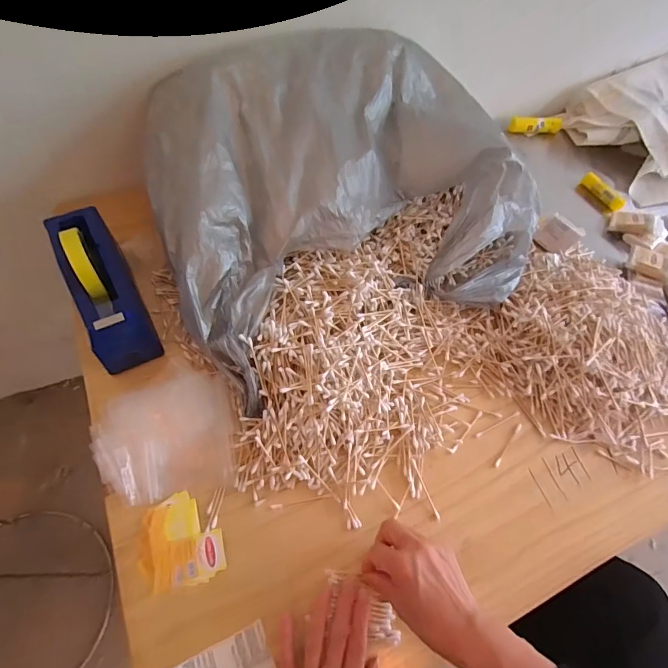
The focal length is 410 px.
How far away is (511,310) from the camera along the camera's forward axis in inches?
22.95

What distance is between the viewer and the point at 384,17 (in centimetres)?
142.3

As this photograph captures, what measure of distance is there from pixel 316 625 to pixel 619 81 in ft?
3.814

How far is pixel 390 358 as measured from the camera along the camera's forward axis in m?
0.547

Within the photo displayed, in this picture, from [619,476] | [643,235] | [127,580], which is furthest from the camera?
[643,235]

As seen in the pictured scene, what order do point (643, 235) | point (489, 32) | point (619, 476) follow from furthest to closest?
point (489, 32), point (643, 235), point (619, 476)

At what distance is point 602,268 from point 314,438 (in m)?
0.533

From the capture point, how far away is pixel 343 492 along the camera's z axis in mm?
469

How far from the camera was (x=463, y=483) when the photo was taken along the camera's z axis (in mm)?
489

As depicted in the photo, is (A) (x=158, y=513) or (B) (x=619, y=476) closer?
(A) (x=158, y=513)

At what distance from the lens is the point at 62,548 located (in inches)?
33.93

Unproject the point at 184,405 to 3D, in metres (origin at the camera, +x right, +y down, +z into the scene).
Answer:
(-0.178, 0.084, 0.490)

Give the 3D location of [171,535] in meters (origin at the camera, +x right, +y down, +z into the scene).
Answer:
(-0.170, 0.211, 0.433)

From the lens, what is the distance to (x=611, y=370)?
1.729ft

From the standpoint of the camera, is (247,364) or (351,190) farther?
(351,190)

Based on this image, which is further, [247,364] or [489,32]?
[489,32]

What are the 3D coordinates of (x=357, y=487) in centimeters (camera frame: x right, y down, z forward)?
(2.6, 17.3, 46.7)

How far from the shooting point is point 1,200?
0.874 m

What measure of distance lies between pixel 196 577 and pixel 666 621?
0.478 m

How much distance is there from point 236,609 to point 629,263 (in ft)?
2.617

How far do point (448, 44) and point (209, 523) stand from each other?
5.434 ft

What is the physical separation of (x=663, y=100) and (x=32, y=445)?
1547 millimetres

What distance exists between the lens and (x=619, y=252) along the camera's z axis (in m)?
0.752
